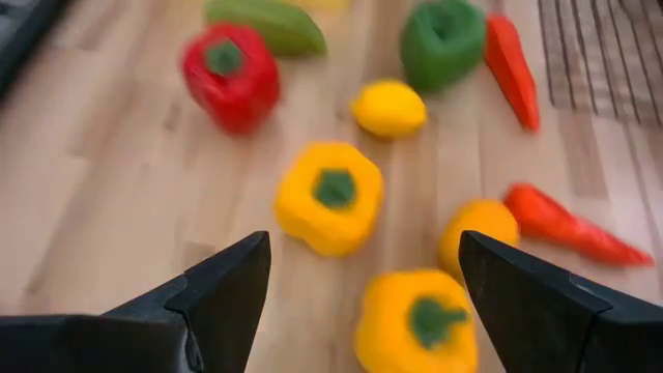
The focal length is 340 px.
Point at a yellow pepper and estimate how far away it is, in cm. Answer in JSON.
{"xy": [415, 331], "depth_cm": 19.7}
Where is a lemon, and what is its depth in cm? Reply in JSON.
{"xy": [387, 105], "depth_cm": 29.7}
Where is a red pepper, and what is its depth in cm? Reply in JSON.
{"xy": [229, 63], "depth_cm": 25.4}
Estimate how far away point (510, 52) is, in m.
0.360
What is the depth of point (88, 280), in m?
0.252
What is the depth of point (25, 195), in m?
0.272
